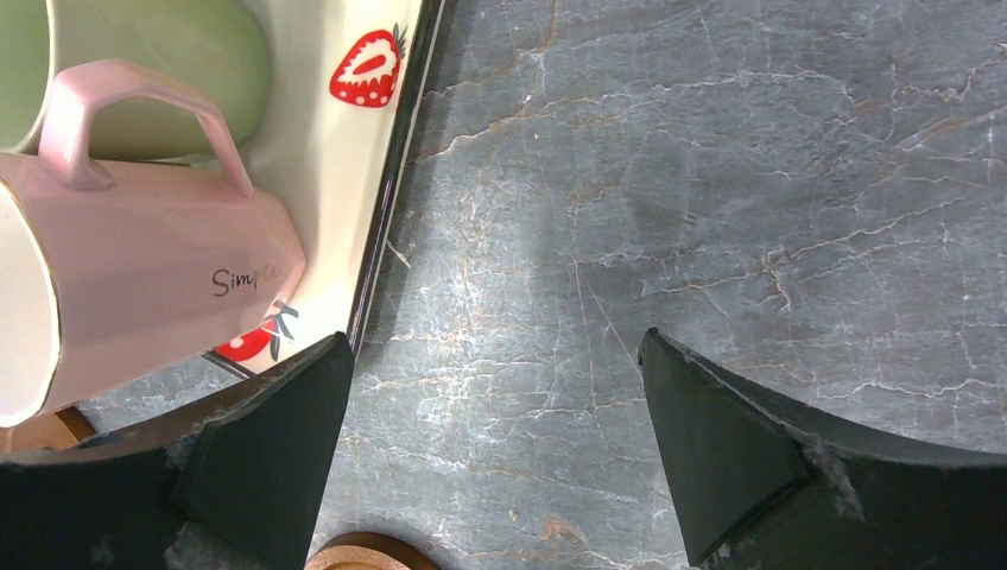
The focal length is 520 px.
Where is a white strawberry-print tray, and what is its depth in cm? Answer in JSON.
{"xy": [323, 153], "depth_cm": 23.0}
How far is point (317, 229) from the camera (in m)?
0.239
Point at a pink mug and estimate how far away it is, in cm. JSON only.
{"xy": [152, 254], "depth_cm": 16.1}
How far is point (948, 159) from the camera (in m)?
0.155
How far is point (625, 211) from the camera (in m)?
0.192
